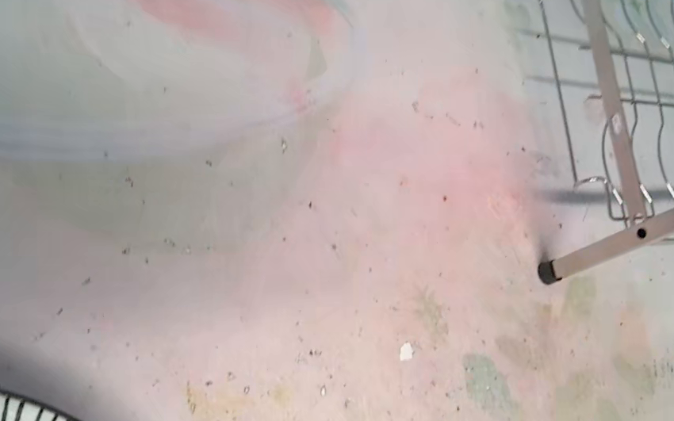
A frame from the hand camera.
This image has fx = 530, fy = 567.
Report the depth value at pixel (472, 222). 14.4 inches
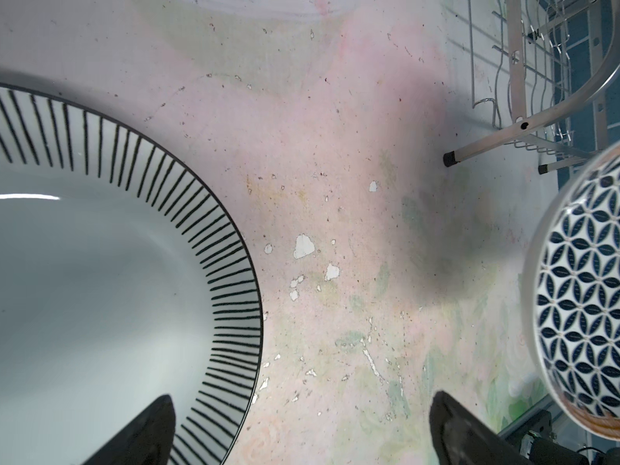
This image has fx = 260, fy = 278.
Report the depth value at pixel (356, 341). 9.2 inches
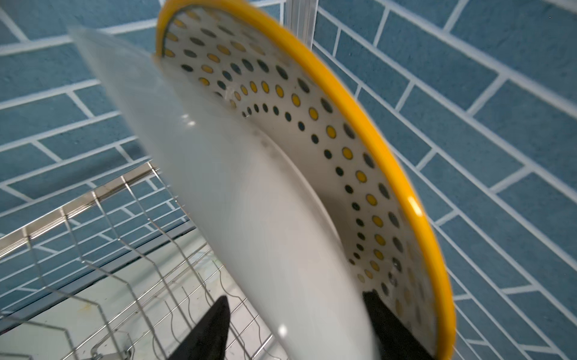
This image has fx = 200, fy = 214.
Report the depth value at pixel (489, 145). 7.6 inches
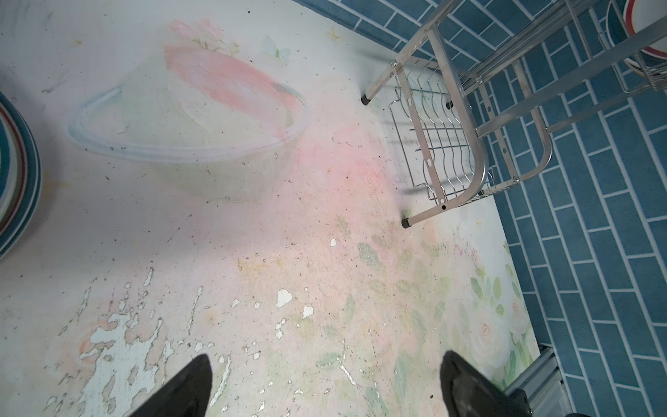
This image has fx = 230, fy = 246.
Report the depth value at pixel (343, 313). 12.2 inches
